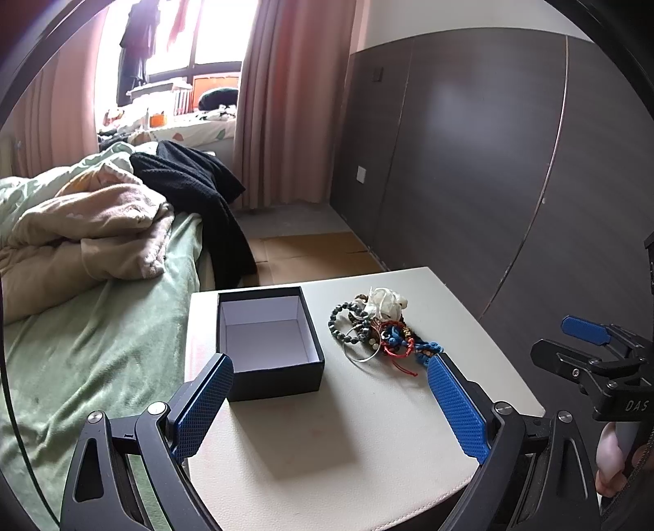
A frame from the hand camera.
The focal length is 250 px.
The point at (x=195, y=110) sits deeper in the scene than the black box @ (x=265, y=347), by 132.7cm.
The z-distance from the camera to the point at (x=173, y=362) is 26.5cm.
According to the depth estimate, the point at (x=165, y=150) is 75.8cm from the camera.
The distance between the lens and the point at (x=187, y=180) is 59.0cm.
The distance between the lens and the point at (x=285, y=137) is 137.4cm.
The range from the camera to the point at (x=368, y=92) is 111.3cm.
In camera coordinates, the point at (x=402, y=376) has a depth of 29.2cm.
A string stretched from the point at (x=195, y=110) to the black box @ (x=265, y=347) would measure 239.6cm.
